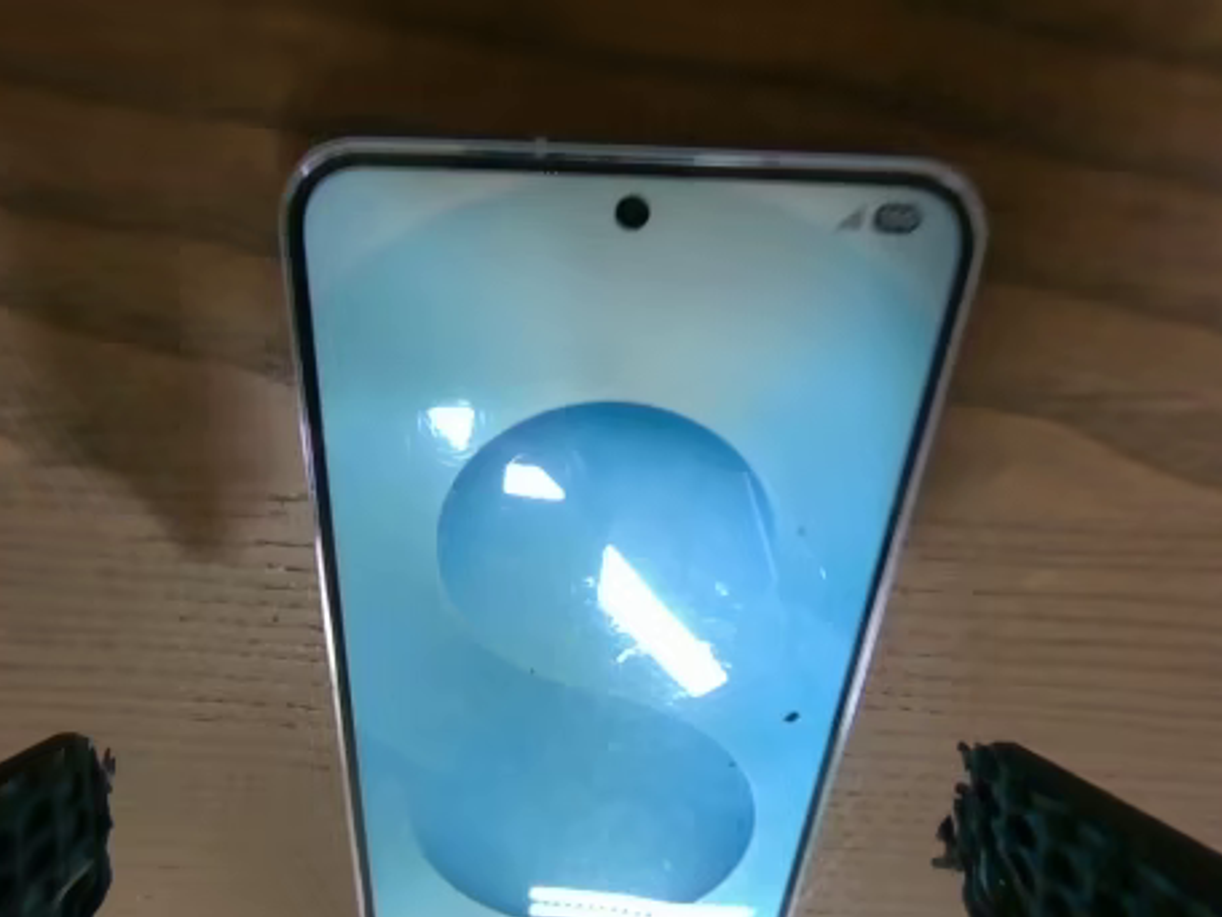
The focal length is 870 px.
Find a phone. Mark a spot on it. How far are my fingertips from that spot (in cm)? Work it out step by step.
Where the fingertips would meet: pixel (520, 792), depth ≈ 9.5 cm
Phone: pixel (625, 333), depth ≈ 9.1 cm
Ahead = object depth - fingertip depth = 9.1 - 9.5 = -0.4 cm
Right of the fingertips ≈ 1.1 cm
Down from the fingertips ≈ -4.9 cm
Distance = √(ahead² + right² + down²) = √((-0.4)² + 1.1² + (-4.9)²) = 5.0 cm
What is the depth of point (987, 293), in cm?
9.8
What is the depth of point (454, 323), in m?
0.091
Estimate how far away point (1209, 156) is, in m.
0.090
